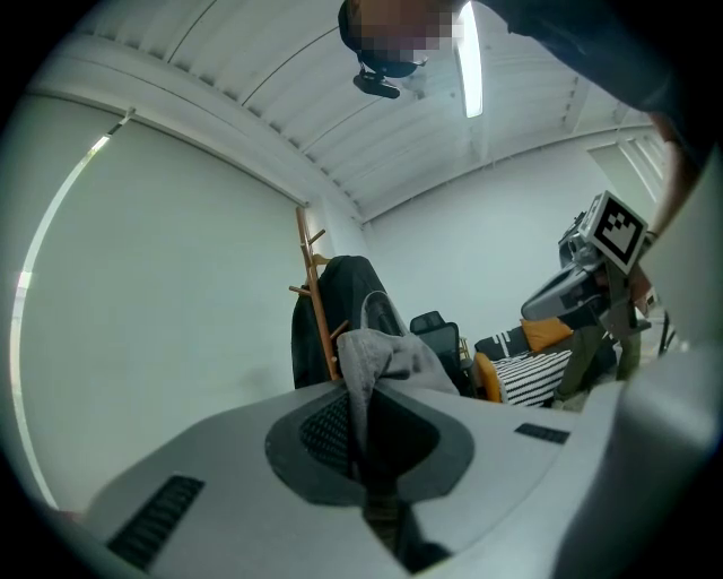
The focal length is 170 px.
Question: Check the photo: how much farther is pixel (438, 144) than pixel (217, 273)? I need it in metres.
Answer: 0.9 metres.

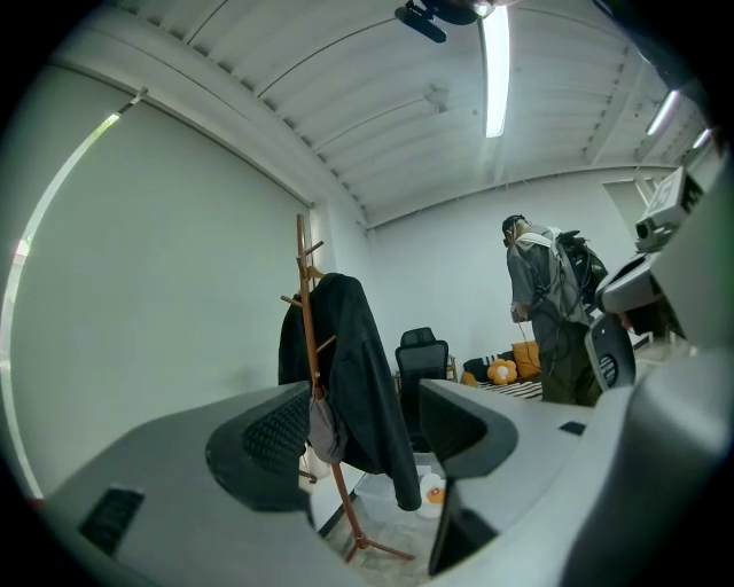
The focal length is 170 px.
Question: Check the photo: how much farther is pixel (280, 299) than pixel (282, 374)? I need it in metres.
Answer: 0.5 metres.

